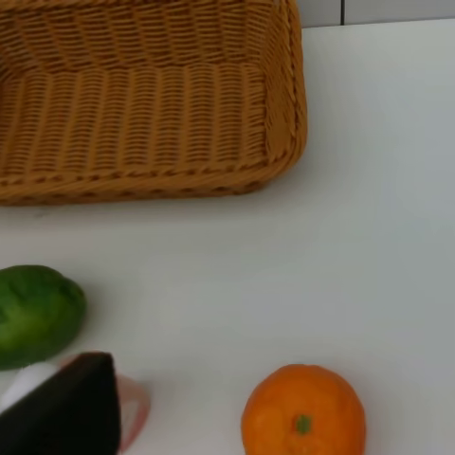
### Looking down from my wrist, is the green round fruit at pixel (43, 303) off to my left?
Yes.

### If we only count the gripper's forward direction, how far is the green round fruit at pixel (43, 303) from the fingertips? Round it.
About 22 cm.

